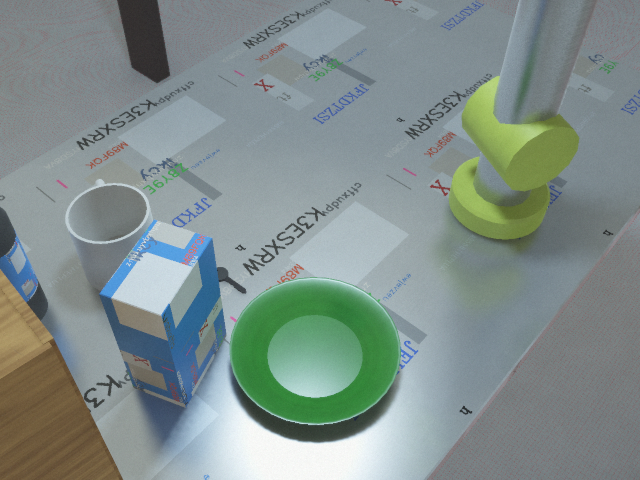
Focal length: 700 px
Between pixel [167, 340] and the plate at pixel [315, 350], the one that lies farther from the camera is the plate at pixel [315, 350].
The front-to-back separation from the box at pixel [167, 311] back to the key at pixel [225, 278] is 216 mm.
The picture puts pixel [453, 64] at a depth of 1080 mm.
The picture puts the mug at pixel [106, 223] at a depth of 812 mm.
